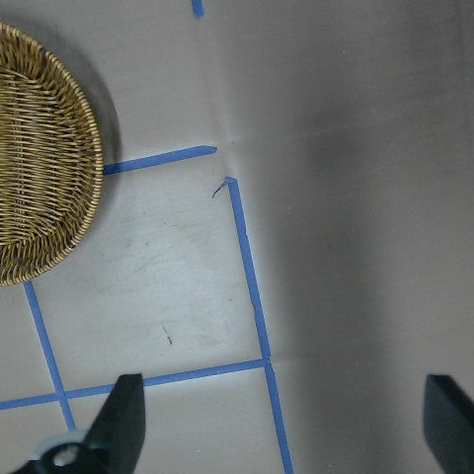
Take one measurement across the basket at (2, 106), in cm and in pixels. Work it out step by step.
Physical span ≈ 23.9 cm
Opposite edges: (10, 27), (10, 283)
Span in the image = 283 - 27 = 256 px
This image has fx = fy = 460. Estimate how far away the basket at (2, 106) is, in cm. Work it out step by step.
Distance from the camera = focal length × physical span / span in the image = 460 × 23.9 / 256 = 42.9 cm
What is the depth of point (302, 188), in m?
0.466
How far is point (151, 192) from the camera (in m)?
0.471
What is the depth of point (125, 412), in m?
0.120
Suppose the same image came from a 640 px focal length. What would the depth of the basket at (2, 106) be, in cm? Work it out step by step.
Distance from the camera = focal length × physical span / span in the image = 640 × 23.9 / 256 = 59.8 cm
